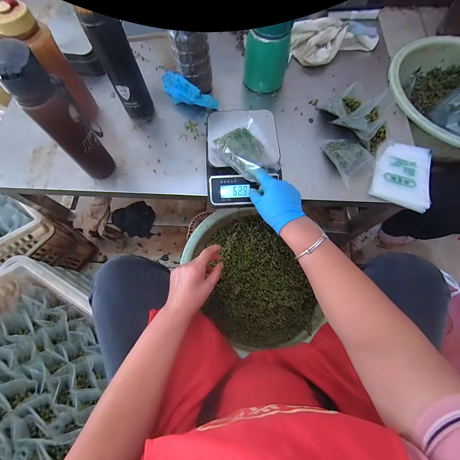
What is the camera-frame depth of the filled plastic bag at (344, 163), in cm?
47.0
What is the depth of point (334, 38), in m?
0.584
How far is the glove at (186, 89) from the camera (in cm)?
54.6
